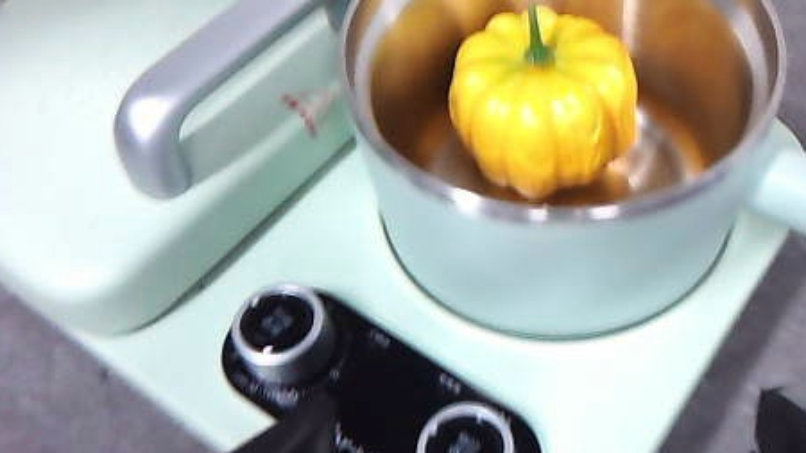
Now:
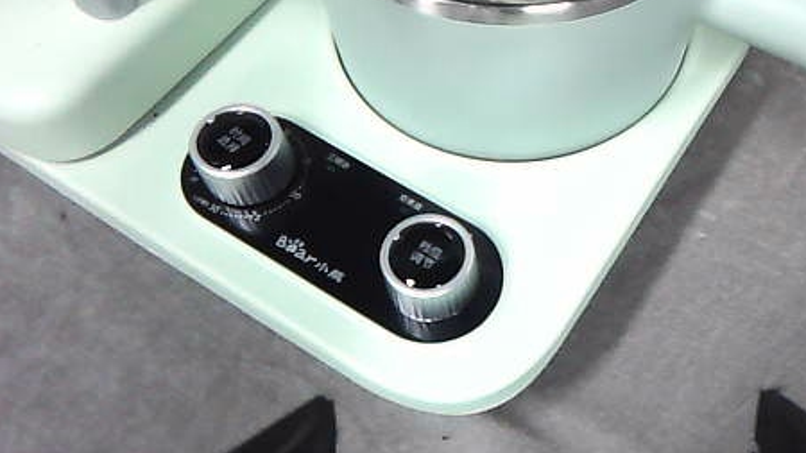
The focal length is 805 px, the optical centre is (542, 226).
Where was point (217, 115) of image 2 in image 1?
[262, 296]
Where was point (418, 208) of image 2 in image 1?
[457, 393]
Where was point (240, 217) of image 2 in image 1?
[279, 395]
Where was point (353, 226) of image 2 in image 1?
[390, 409]
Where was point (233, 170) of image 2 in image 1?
[274, 353]
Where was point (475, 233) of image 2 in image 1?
[515, 425]
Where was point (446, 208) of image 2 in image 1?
[487, 394]
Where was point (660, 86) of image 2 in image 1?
[704, 267]
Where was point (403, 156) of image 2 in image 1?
[444, 333]
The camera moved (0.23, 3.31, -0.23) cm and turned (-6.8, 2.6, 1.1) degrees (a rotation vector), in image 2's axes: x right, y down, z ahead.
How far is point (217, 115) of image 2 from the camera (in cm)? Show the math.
In image 1: (262, 296)
Lens distortion: small
Without the rotation = (262, 296) rotated by (6.8, -2.6, -1.1) degrees = (222, 206)
Shift in y = 206 − 115 = 91 px
Pixels from centre = 206 − 226 = -20 px
Depth = (focal length × move down − pixels from centre × move ahead) / shift = (805 × 3.31 − (-20) × (-0.23)) / 91 = (2664.55 − 4.6) / 91 = 2659.95 / 91 = 29.2 cm
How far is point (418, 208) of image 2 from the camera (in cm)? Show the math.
In image 1: (457, 393)
Lens distortion: small
Without the rotation = (457, 393) rotated by (6.8, -2.6, -1.1) degrees = (424, 298)
Shift in y = 298 − 208 = 90 px
Pixels from centre = 298 − 226 = 72 px
Depth = (focal length × move down − pixels from centre × move ahead) / shift = (805 × 3.31 − 72 × (-0.23)) / 90 = (2664.55 − (-16.56)) / 90 = 2681.11 / 90 = 29.8 cm
